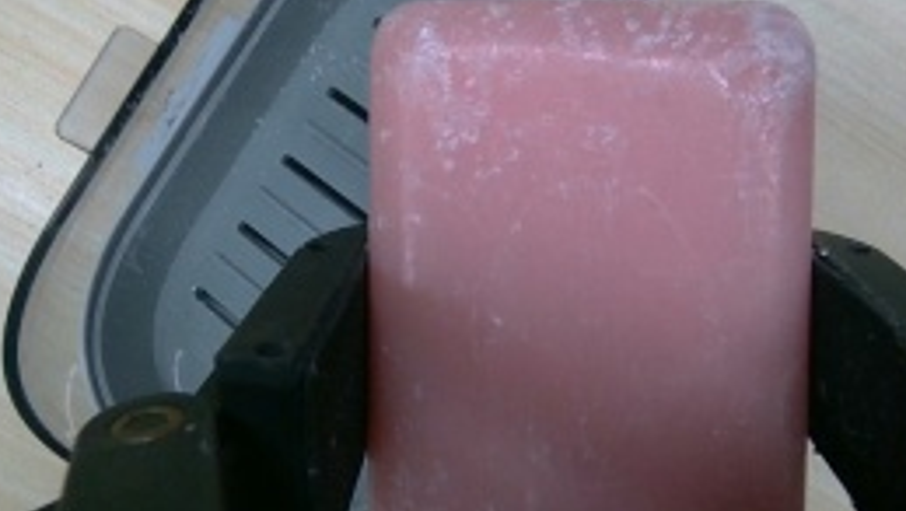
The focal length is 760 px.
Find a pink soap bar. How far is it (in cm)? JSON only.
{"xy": [592, 225], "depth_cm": 8.3}
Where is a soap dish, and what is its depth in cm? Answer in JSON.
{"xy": [215, 117], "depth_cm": 14.6}
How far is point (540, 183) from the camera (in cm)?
8.3
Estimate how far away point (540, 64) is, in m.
0.082
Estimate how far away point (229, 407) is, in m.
0.069
